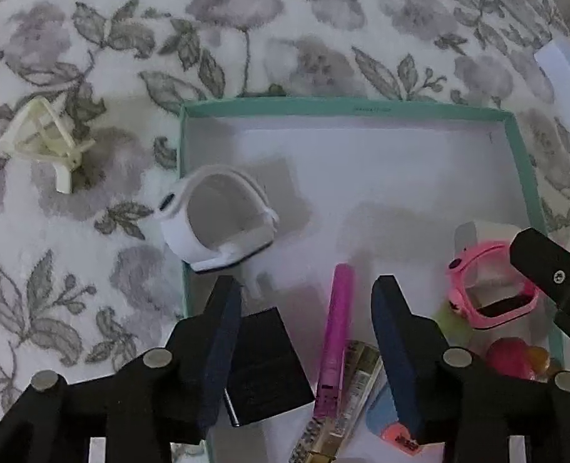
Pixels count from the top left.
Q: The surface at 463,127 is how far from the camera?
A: approx. 25.4cm
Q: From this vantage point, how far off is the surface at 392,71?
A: approx. 26.0cm
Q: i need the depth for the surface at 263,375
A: approx. 17.2cm
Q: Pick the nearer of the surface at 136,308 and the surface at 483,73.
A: the surface at 136,308
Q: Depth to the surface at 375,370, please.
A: approx. 19.0cm
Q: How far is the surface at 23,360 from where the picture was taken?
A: approx. 17.5cm
